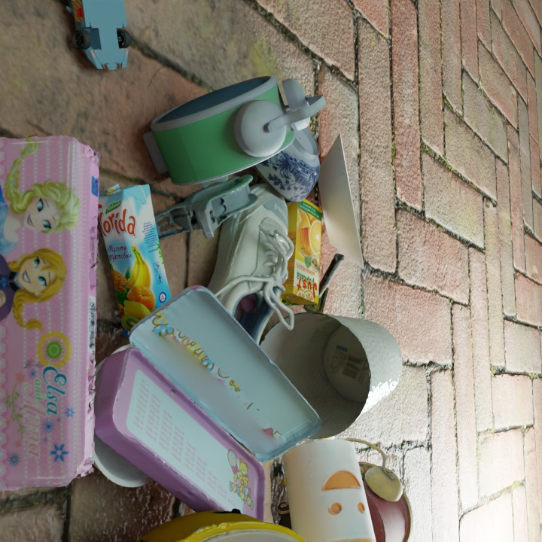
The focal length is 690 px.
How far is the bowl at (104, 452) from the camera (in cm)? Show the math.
Edges: (117, 348), (137, 487)
True size across the view ~ 11.2 cm
Apparent size = sqrt((137 - 117)**2 + (487 - 348)**2) = 140 px
Distance = focal length * true size / apparent size = 690 * 11.2 / 140 = 55.2 cm
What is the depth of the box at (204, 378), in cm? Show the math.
Edges: (130, 331), (294, 446)
True size across the view ~ 16.3 cm
Apparent size = sqrt((294 - 130)**2 + (446 - 331)**2) = 200 px
Distance = focal length * true size / apparent size = 690 * 16.3 / 200 = 56.2 cm
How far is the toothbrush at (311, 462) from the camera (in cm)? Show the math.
Edges: (282, 464), (340, 464)
True size across the view ~ 7.0 cm
Apparent size = 340 - 282 = 58 px
Distance = focal length * true size / apparent size = 690 * 7.0 / 58 = 83.3 cm
